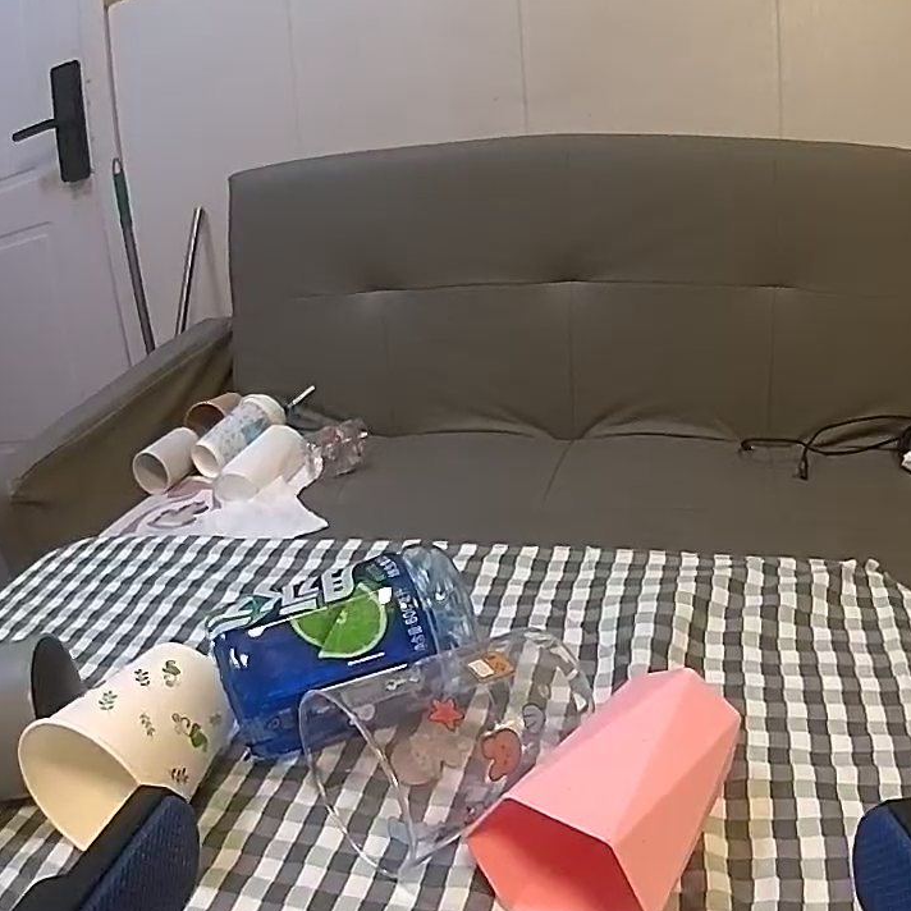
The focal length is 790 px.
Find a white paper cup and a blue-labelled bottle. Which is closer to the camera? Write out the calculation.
White paper cup: pixel (156, 723), depth ≈ 27.2 cm
Blue-labelled bottle: pixel (398, 607), depth ≈ 32.1 cm
Depths: 27.2 < 32.1
Closer: white paper cup
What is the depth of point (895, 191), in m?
0.948
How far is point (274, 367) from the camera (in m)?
1.233
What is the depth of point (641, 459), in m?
1.065
